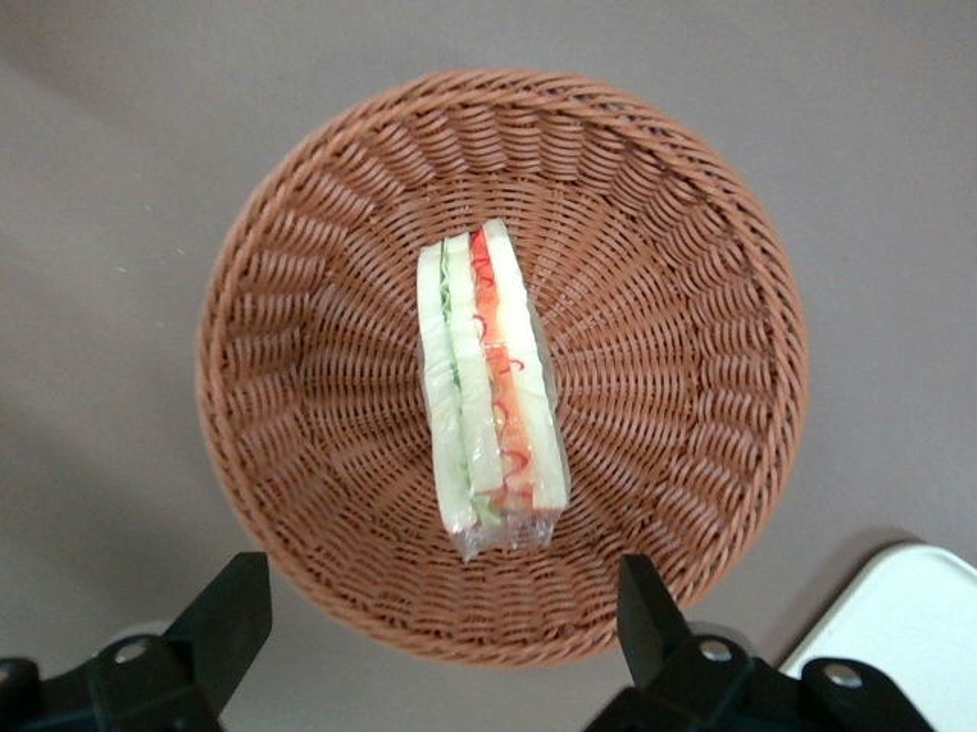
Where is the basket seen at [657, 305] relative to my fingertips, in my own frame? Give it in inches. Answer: Right: 4.0 in, up: 2.5 in and forward: 6.5 in.
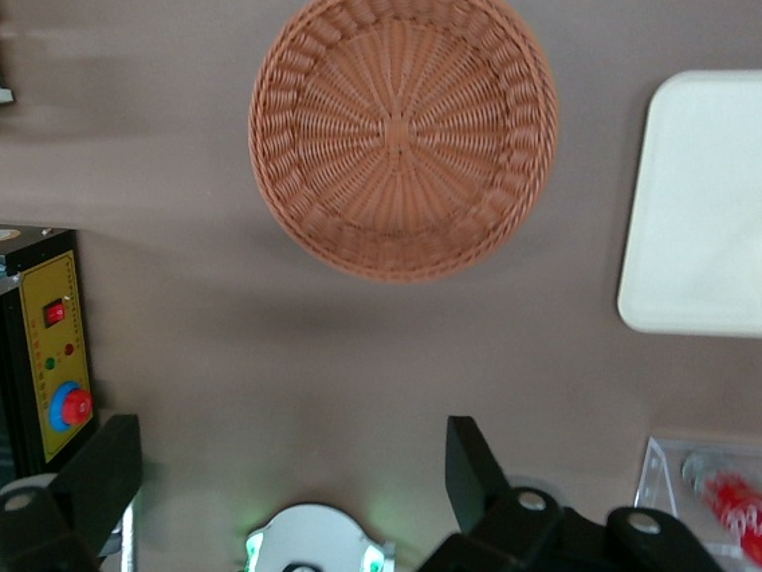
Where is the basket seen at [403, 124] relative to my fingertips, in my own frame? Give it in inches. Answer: Right: 3.3 in, up: 4.9 in and forward: 15.6 in.
